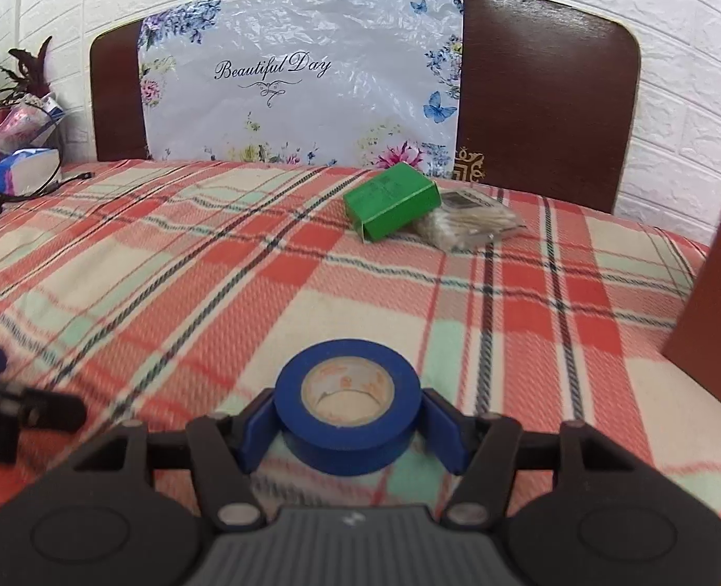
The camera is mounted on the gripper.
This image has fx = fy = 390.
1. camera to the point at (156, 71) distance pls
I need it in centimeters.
It's about 45.8 cm away.
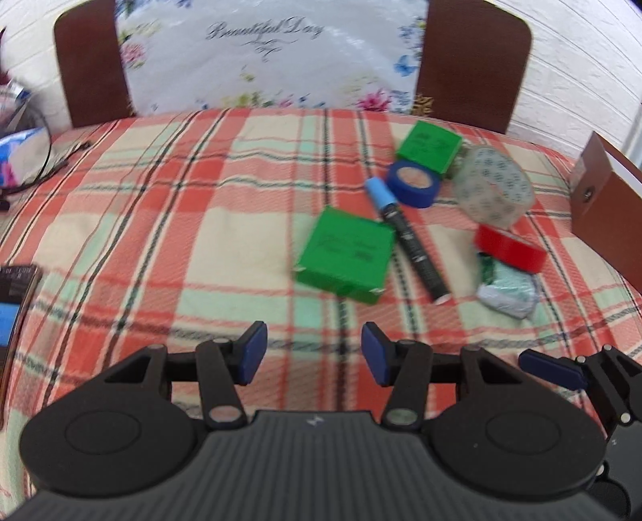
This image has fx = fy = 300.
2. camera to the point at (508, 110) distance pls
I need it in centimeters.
It's about 40.8 cm away.
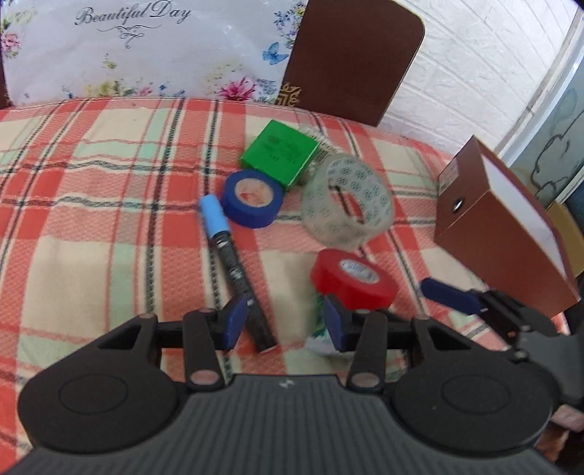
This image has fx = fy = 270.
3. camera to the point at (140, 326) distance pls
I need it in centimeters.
It's about 8.2 cm away.
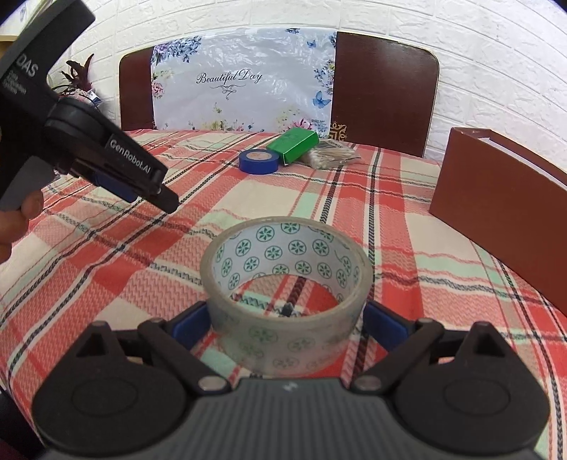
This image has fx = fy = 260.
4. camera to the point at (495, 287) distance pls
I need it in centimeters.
It's about 17.7 cm away.
